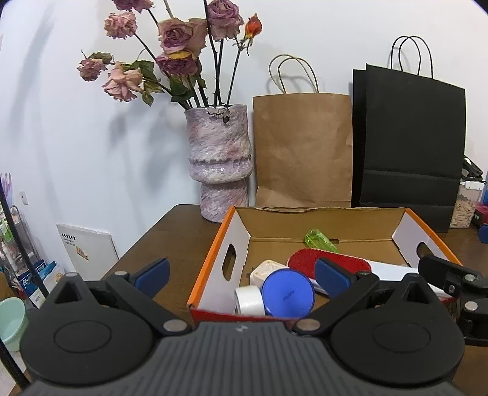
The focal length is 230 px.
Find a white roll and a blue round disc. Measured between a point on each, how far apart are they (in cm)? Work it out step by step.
White roll: pixel (249, 300), depth: about 22.3 cm
Blue round disc: pixel (288, 294), depth: about 24.3 cm
Difference across the image: about 4.5 cm
Depth difference = 24.3 - 22.3 = 2.0 cm
Distance = sqrt(difference across the image^2 + depth difference^2) = sqrt(4.5^2 + 2.0^2) = 4.9 cm
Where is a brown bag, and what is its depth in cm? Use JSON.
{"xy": [303, 149], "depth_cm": 42.7}
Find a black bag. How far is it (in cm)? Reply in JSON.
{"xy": [409, 146], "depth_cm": 33.4}
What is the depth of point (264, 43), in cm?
41.1
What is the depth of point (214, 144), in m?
0.401
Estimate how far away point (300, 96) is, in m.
0.401
